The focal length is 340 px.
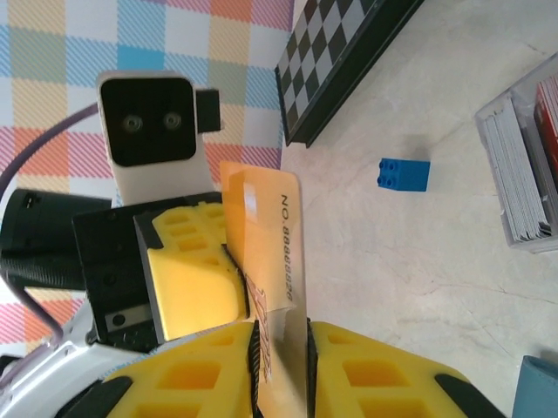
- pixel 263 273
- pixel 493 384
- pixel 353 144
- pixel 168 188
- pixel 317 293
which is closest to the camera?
pixel 263 273

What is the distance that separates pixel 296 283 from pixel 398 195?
0.35m

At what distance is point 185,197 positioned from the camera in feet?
0.58

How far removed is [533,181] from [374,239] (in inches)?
9.65

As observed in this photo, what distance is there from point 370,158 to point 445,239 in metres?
0.16

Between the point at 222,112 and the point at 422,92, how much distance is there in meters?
0.48

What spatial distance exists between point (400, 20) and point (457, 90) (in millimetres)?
126

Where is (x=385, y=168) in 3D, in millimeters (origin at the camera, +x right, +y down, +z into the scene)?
(117, -44, 360)

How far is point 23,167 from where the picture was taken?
2.095 ft

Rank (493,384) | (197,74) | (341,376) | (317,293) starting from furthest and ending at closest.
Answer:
(197,74) → (317,293) → (493,384) → (341,376)

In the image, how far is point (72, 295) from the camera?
646mm

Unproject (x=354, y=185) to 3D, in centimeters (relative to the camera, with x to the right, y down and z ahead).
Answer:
(11.3, -3.6, 48.8)

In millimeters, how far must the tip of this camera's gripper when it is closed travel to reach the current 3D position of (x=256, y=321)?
8

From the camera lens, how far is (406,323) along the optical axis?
1.260 ft

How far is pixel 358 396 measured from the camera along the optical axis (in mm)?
56

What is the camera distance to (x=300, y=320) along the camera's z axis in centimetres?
7.8

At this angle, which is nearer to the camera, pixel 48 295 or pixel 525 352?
pixel 525 352

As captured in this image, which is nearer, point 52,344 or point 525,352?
point 525,352

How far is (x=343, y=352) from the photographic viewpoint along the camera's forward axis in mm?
71

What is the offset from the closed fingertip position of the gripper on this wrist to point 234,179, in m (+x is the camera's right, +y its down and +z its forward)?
(-0.013, -0.044, 0.008)

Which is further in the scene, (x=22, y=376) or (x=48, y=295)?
(x=48, y=295)

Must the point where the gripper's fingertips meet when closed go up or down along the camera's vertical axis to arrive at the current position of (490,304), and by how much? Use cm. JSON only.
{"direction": "down", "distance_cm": 4.5}

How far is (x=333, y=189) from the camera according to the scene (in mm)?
541

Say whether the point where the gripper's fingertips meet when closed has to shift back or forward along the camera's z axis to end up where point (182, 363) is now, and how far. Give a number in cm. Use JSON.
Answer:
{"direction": "back", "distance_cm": 2.4}

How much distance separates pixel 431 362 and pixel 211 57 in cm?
76.3

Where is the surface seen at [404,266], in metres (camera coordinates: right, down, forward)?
(0.147, 0.064, 0.390)

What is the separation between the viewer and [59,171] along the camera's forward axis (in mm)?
660
